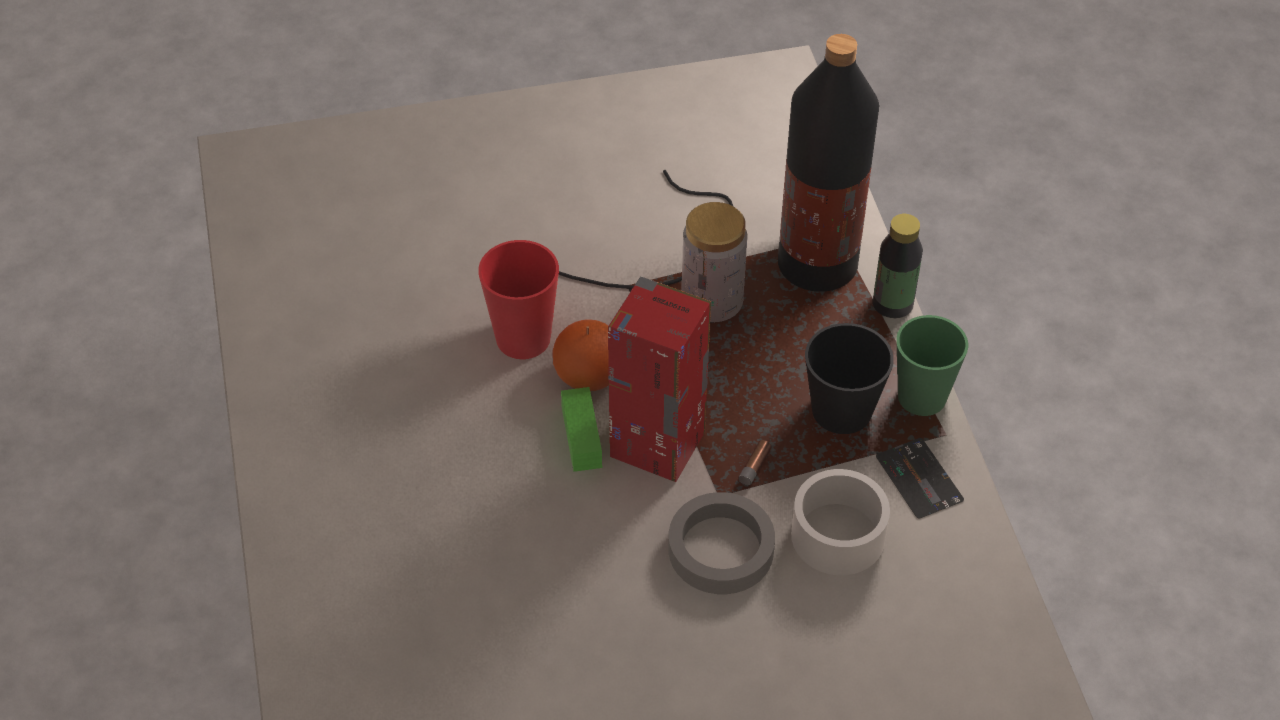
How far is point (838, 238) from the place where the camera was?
6.565 feet

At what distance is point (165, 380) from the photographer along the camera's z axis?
290.3cm

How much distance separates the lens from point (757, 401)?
196.6 cm

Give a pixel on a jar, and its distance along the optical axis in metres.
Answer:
(715,257), 1.951 metres

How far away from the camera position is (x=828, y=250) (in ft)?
6.604

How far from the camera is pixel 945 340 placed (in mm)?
1937

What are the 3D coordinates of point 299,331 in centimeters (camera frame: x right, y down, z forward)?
(-36.1, -3.0, 202.6)

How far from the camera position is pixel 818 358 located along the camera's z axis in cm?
193.2

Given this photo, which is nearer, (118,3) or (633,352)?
(633,352)

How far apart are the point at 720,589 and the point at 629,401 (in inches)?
7.83

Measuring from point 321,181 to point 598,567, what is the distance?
0.612m

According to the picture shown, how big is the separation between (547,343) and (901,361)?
0.372m

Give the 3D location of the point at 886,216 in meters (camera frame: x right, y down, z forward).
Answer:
(0.403, -0.235, 3.127)

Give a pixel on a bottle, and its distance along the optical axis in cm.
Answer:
[827,171], 192.4 cm

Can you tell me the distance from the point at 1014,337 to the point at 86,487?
1.413 metres

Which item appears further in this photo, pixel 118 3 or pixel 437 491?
pixel 118 3

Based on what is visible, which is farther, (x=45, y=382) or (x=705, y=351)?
(x=45, y=382)

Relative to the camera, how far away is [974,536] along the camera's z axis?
6.104 feet

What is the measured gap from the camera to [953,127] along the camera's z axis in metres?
3.262
